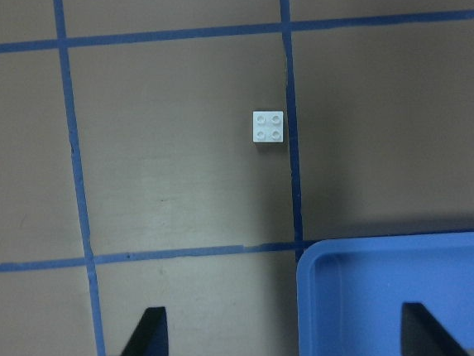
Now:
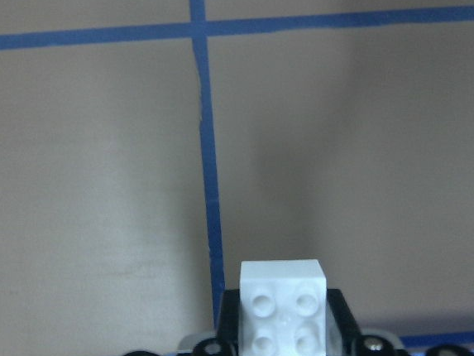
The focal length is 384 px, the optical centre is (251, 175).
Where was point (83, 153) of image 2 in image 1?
[211, 107]
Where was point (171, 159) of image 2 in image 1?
[267, 110]
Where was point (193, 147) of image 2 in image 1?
[281, 102]
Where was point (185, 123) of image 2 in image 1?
[276, 87]
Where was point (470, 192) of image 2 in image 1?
[457, 129]
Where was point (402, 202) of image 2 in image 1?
[413, 136]
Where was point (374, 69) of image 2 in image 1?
[394, 51]
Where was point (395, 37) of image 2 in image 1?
[407, 31]
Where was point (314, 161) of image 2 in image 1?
[357, 109]
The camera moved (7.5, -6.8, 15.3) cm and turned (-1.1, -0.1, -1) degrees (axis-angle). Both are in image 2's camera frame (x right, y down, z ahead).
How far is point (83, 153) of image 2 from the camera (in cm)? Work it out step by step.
Same point in image 1: (211, 107)
Lens distortion: small
With the camera's turn undone = (211, 107) rotated by (1.1, 0.1, 1) degrees = (213, 99)
Shift in x = 213 - 83 = 130 px
Pixels from centre = 213 - 251 = -38 px
Depth = (focal length · move right - pixels from centre · move ahead) / shift = (384 · 7.5 - (-38) · 15.3) / 130 = (2880 - (-581.4)) / 130 = 3461.4 / 130 = 26.6 cm
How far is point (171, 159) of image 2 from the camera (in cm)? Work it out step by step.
Same point in image 1: (267, 110)
Lens distortion: small
With the camera's turn undone = (267, 110) rotated by (1.1, 0.1, 1) degrees = (269, 103)
Shift in x = 269 - 171 = 98 px
Pixels from centre = 269 - 251 = 18 px
Depth = (focal length · move right - pixels from centre · move ahead) / shift = (384 · 7.5 - 18 · 15.3) / 98 = (2880 - 275.4) / 98 = 2604.6 / 98 = 26.6 cm
